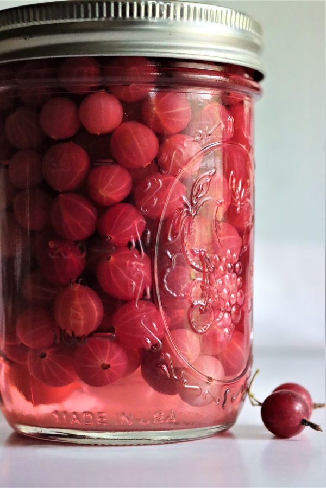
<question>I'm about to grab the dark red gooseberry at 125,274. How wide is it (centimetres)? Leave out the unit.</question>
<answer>1.5</answer>
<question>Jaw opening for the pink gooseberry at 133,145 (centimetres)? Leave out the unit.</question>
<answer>1.3</answer>
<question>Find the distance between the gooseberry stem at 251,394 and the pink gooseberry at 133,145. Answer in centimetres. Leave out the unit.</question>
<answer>9.5</answer>
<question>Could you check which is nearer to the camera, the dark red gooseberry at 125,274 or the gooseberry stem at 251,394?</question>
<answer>dark red gooseberry</answer>
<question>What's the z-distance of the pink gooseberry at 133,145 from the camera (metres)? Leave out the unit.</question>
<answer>0.265</answer>
